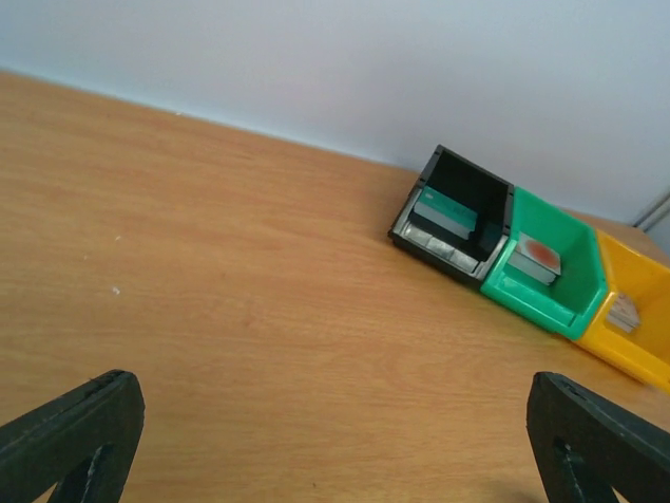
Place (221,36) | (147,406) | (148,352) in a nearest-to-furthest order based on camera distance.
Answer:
(147,406), (148,352), (221,36)

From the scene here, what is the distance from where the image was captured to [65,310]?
0.310 meters

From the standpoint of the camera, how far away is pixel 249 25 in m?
0.513

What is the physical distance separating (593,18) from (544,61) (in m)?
0.073

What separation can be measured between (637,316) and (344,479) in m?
0.483

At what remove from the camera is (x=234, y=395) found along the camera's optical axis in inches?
12.17

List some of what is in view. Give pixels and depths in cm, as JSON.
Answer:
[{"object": "black bin", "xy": [452, 210], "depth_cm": 58.1}]

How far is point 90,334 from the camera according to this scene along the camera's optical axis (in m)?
0.304

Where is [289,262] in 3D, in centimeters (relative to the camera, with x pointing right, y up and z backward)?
(-4.7, -1.1, -42.8)

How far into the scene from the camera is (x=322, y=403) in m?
0.329

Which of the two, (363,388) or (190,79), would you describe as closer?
(363,388)

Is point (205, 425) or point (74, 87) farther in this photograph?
point (74, 87)

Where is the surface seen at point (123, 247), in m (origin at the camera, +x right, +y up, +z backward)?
(-0.190, 0.003, -0.369)

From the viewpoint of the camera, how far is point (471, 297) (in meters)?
0.489

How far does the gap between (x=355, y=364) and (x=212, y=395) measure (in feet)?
0.410

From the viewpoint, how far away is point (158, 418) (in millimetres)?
280

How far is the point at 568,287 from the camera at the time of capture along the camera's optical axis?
515mm

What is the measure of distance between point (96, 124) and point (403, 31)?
400 millimetres
